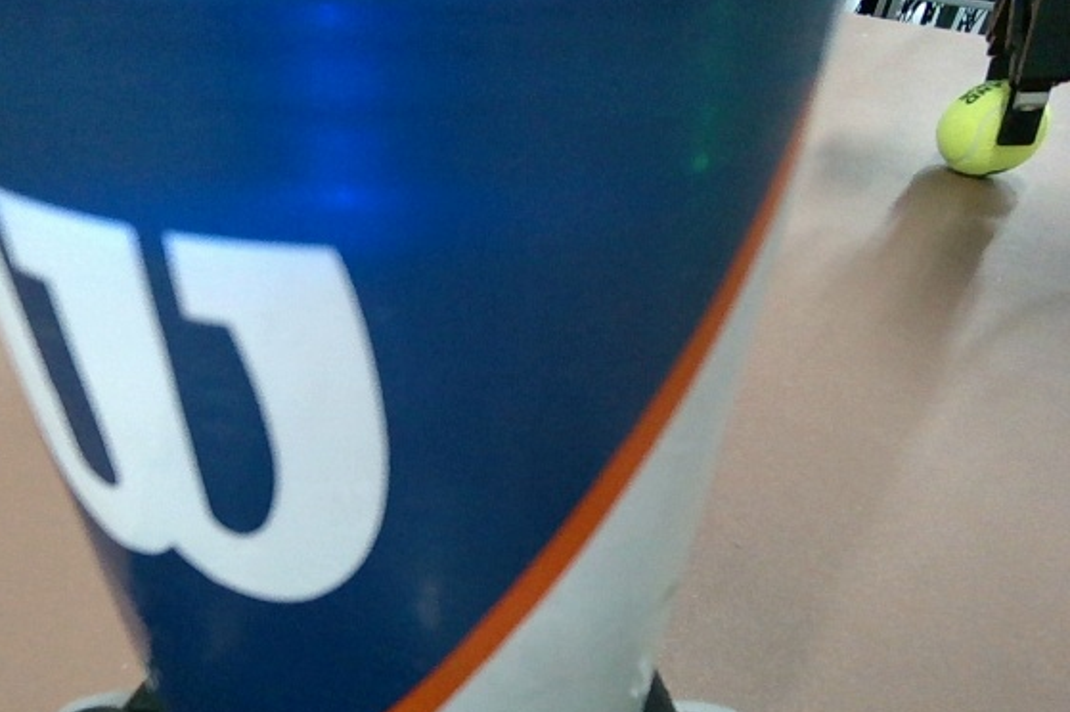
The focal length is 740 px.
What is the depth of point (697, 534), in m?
0.265
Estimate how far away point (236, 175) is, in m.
0.049
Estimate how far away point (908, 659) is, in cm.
23.1
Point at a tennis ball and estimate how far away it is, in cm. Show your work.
Pixel: (969, 123)
Edge pixels: (951, 106), (1027, 157)
Size in pixels = √((1027 − 951)² + (157 − 106)²) = 92 px
Actual size ≈ 6.3 cm
Distance = focal length × actual size / size in pixels = 740 × 6.3 / 92 = 50.7 cm
